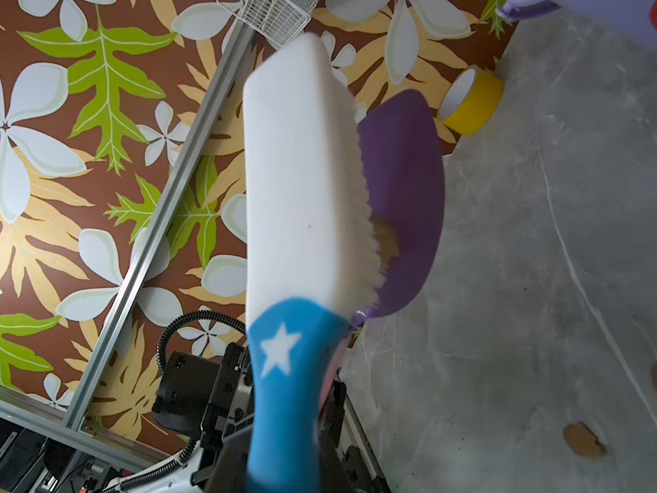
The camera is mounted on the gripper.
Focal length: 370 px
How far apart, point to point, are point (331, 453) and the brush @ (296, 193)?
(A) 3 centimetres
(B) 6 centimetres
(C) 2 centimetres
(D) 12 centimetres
B
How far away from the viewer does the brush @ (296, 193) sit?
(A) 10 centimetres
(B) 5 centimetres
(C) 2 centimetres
A
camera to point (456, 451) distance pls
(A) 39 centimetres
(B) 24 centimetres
A
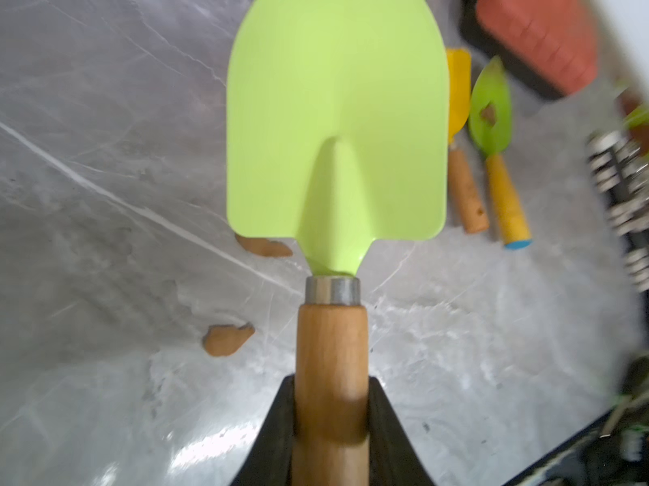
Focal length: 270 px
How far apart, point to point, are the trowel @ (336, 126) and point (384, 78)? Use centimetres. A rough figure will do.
2 centimetres
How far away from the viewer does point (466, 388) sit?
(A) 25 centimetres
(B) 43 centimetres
A
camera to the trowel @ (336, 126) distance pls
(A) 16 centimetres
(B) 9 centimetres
B
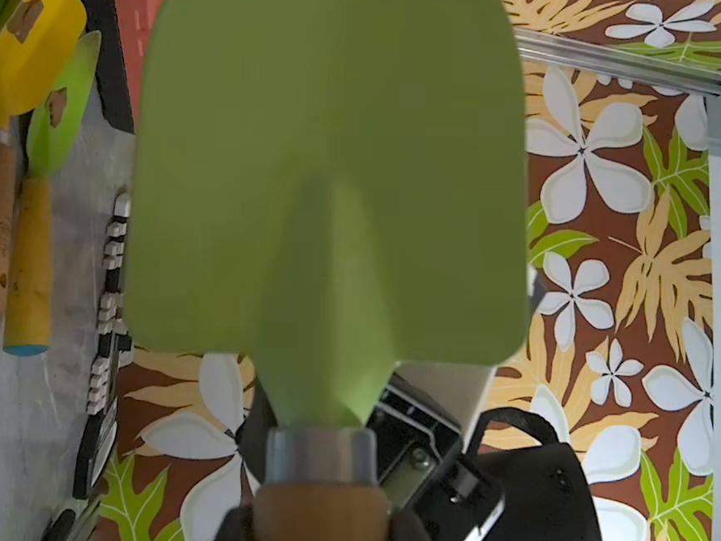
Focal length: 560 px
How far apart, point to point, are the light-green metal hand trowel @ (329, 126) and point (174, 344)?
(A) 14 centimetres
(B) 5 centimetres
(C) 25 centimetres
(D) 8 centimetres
B
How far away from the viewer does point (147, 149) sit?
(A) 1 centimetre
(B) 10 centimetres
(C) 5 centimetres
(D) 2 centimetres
B
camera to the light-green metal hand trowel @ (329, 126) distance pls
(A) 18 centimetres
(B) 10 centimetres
B
